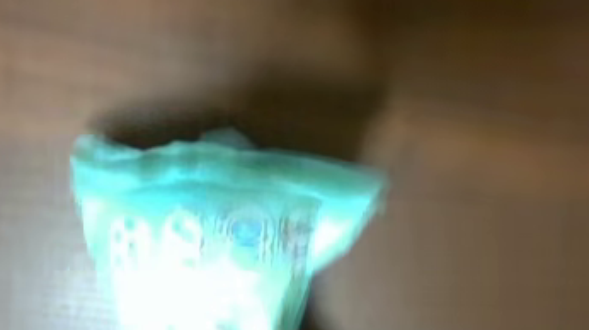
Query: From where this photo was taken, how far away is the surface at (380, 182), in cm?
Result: 16 centimetres
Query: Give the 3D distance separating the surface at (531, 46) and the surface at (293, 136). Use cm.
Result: 7 centimetres
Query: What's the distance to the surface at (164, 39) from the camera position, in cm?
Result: 15 centimetres
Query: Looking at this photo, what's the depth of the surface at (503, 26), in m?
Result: 0.16 metres
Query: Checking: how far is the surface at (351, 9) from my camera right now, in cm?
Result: 15 centimetres
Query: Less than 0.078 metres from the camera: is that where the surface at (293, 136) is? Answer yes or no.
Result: No
